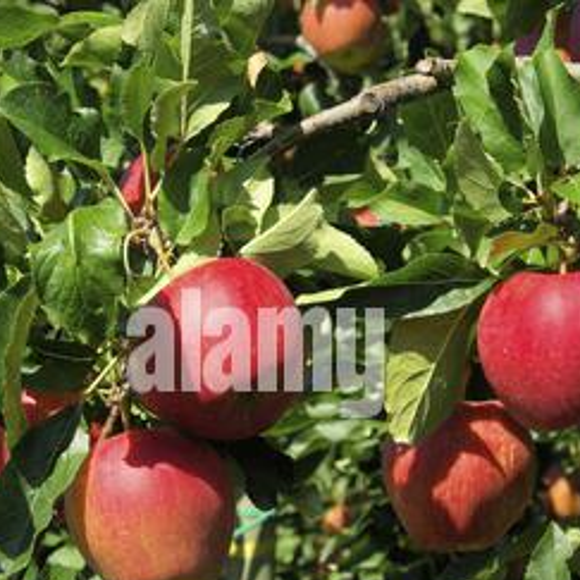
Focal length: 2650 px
* **the ripe red apple at (208, 344)_width:** 0.08 m
* **depth at the twig at (368, 103):** 1.25 m
* **d(the ripe red apple at (208, 344), the twig at (368, 103)):** 0.19 m
